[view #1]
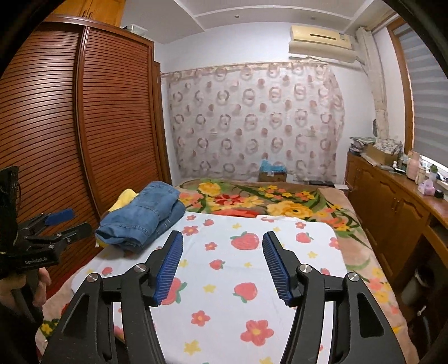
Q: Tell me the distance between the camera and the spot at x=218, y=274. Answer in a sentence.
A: Seen from the camera, the spot at x=218, y=274 lies at a depth of 0.412 m.
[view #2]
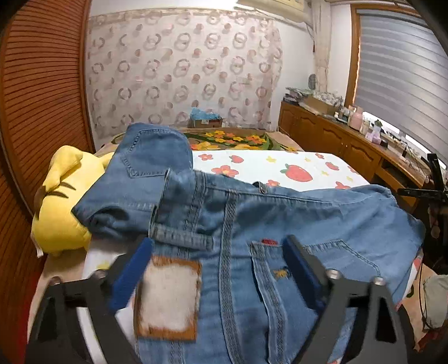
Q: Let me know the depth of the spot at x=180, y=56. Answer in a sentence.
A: The depth of the spot at x=180, y=56 is 1.500 m.
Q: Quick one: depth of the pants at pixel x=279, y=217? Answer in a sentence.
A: Looking through the camera, the pants at pixel x=279, y=217 are about 0.203 m away.
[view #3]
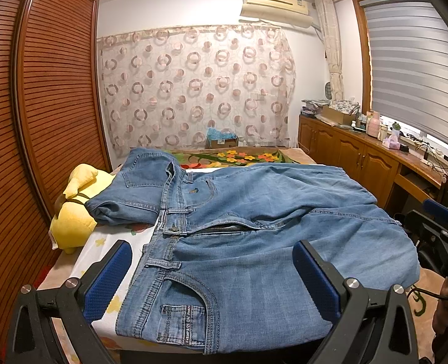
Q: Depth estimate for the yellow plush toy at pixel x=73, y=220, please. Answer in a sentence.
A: The range from the camera to the yellow plush toy at pixel x=73, y=220 is 0.438 m.
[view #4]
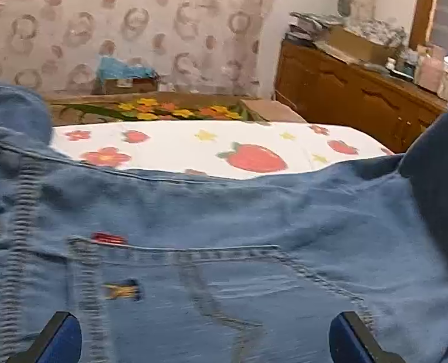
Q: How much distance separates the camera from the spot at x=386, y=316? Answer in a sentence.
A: From the viewpoint of this photo, the spot at x=386, y=316 is 0.197 m away.
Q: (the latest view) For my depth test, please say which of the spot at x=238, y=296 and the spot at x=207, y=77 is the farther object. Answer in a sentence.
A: Checking the spot at x=238, y=296 against the spot at x=207, y=77, the farther from the camera turns out to be the spot at x=207, y=77.
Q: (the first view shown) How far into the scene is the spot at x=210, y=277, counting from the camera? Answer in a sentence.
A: The distance from the camera to the spot at x=210, y=277 comes out to 0.403 m.
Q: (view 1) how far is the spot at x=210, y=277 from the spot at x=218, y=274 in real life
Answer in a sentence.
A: The spot at x=210, y=277 lies at a distance from the spot at x=218, y=274 of about 0.024 m.
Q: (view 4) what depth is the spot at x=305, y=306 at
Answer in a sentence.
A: From the lens, the spot at x=305, y=306 is about 0.207 m away.
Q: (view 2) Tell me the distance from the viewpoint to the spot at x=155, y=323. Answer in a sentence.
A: From where the picture was taken, the spot at x=155, y=323 is about 0.093 m away.
